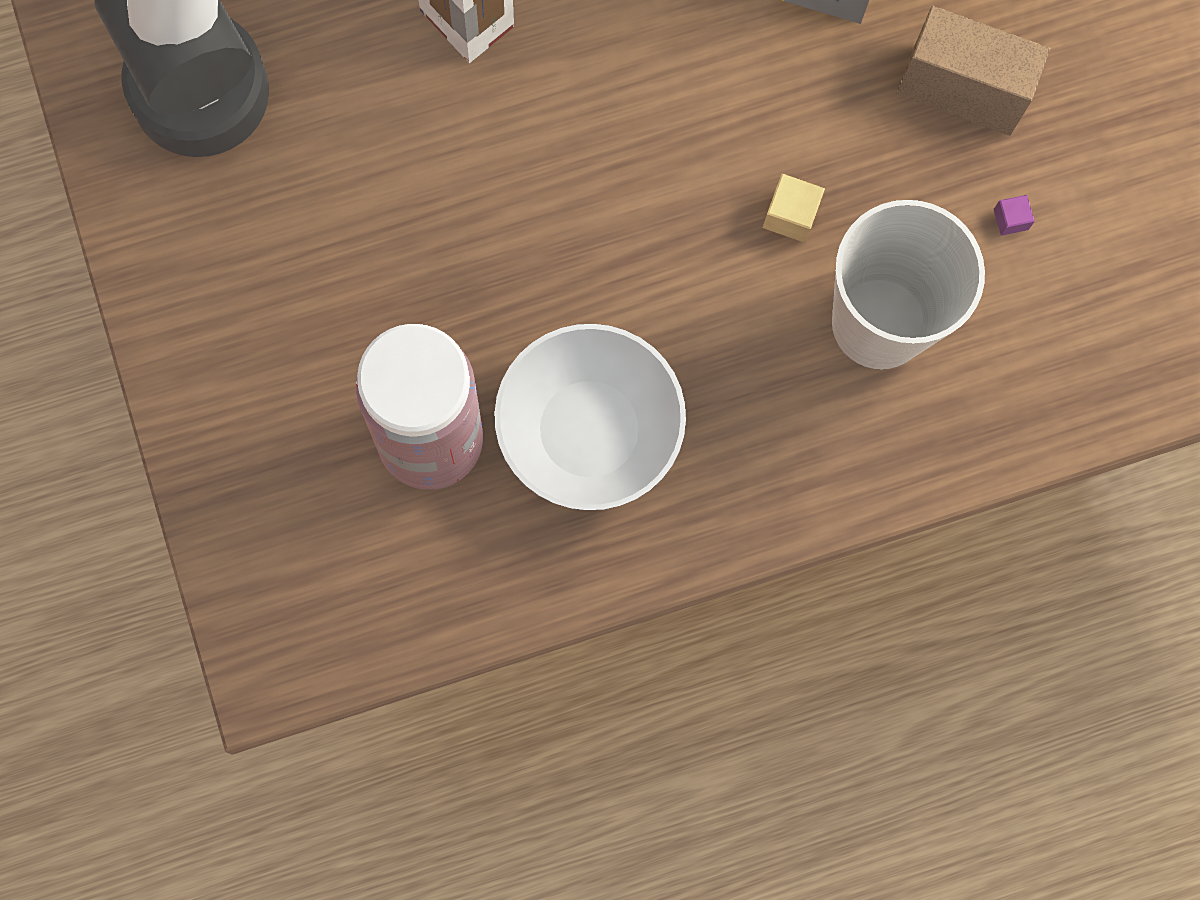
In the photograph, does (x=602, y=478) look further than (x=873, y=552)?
No

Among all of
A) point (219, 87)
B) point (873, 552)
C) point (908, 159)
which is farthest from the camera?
point (873, 552)

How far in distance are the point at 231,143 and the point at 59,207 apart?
2.301ft

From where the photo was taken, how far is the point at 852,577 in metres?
1.759

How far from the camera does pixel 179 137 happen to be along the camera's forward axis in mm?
1150

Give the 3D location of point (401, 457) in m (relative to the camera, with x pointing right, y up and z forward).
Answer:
(-0.106, -0.004, 1.056)

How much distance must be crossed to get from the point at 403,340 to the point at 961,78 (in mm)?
377

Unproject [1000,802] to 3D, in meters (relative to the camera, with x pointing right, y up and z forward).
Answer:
(0.350, -0.308, 1.720)

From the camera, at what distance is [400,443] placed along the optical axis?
1.019m

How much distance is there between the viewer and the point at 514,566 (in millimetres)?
1134

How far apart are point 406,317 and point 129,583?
682mm

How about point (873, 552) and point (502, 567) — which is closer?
point (502, 567)

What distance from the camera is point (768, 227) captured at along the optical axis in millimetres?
1175

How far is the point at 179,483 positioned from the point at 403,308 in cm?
16.5

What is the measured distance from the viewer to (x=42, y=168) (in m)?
1.822

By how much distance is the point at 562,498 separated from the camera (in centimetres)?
111.6

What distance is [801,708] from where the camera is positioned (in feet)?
5.687
